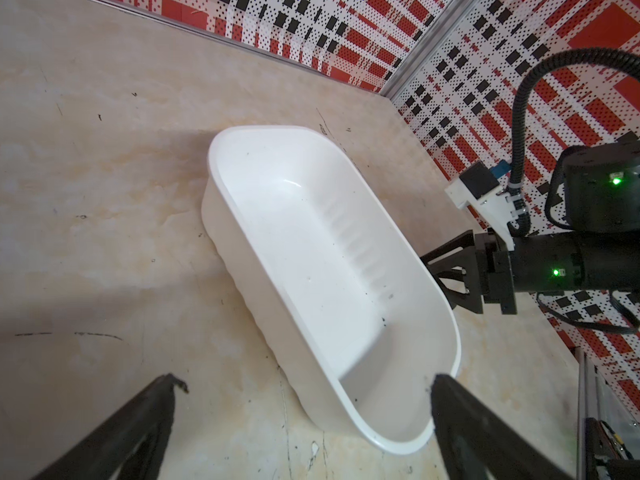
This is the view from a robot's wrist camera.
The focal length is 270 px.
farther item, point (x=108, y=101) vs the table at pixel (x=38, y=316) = point (x=108, y=101)
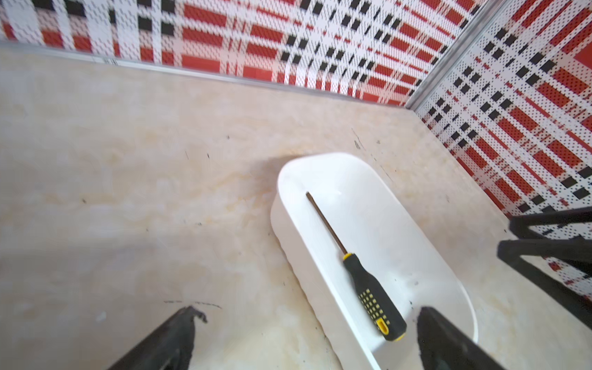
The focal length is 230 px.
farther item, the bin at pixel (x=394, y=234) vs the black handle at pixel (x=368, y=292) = bin
